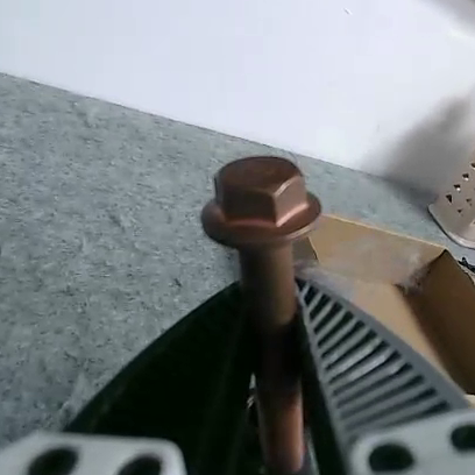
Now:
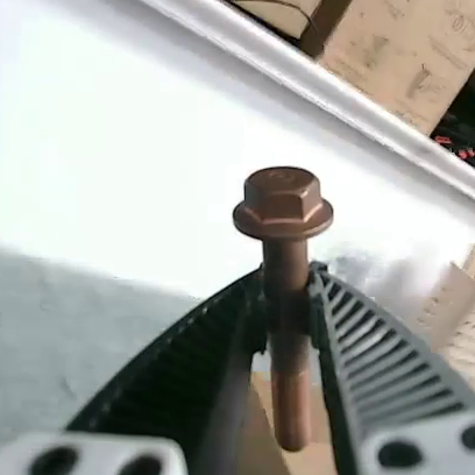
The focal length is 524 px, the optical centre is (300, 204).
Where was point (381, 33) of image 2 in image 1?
out of view
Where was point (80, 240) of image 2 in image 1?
[117, 76]
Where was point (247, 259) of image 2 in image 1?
[291, 98]
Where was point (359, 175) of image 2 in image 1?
[416, 0]
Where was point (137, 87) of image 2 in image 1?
out of view
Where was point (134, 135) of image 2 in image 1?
out of view
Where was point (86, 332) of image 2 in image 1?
[131, 169]
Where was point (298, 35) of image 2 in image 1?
out of view
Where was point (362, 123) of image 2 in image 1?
out of view
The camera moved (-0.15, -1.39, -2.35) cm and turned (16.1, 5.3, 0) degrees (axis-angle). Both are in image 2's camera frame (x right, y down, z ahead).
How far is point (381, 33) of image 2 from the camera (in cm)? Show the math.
In image 1: out of view, so can't triangulate
Depth ≈ 52.4 cm
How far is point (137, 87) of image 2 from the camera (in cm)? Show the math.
In image 1: out of view, so can't triangulate
Depth ≈ 42.8 cm
